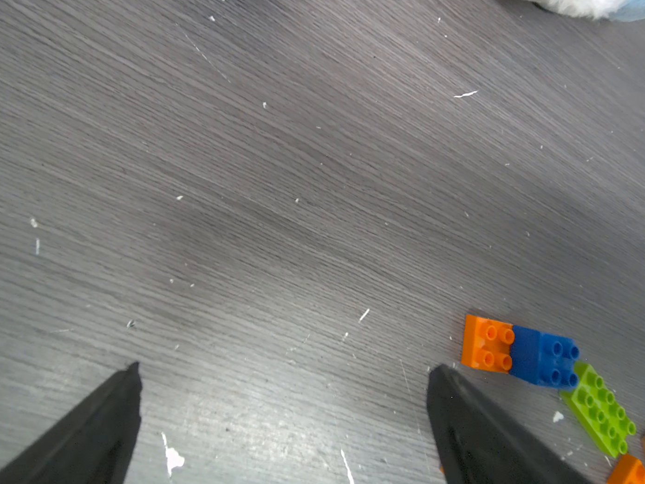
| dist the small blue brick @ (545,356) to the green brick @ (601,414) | 98 millimetres |
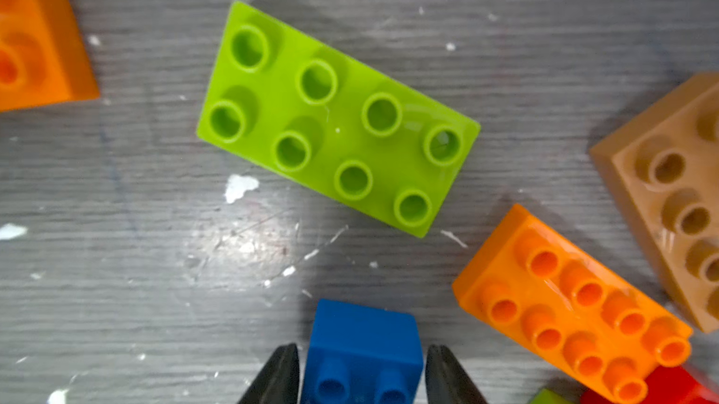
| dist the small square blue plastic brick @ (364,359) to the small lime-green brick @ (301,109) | 63 millimetres |
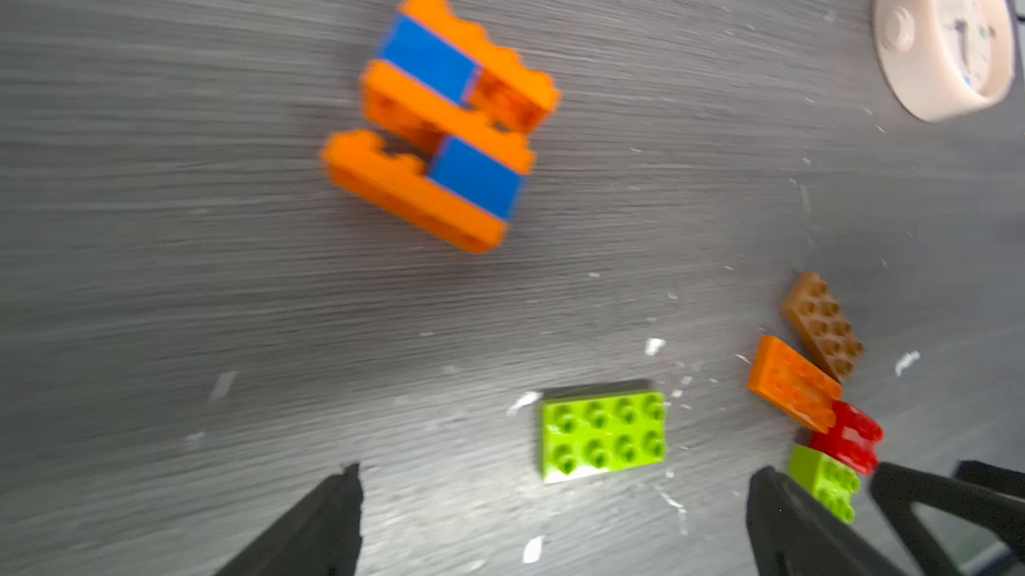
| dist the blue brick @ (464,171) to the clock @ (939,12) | 389 millimetres |
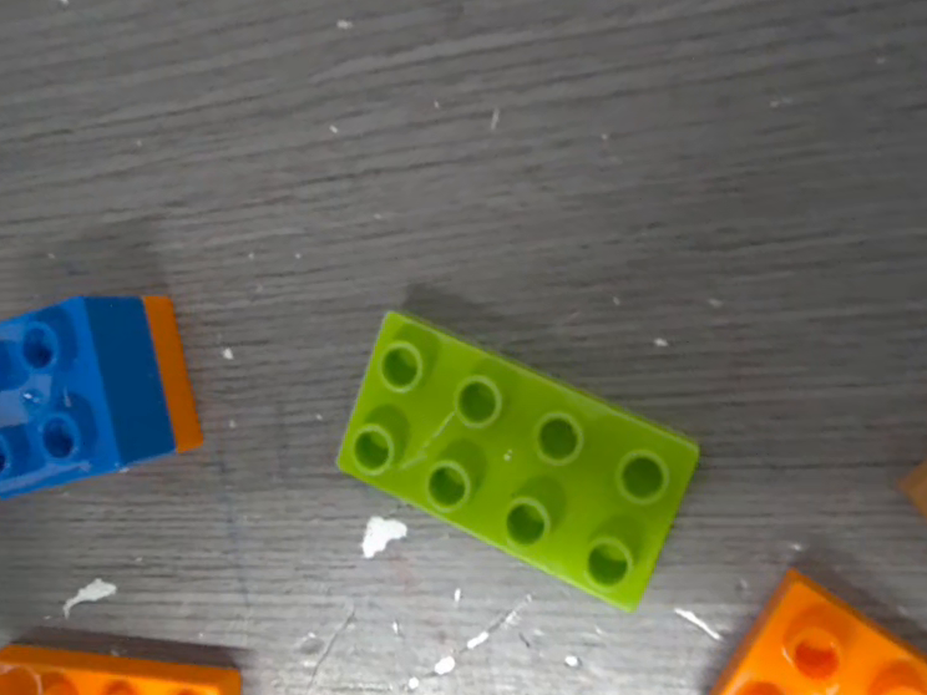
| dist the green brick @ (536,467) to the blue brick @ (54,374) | 90 millimetres |
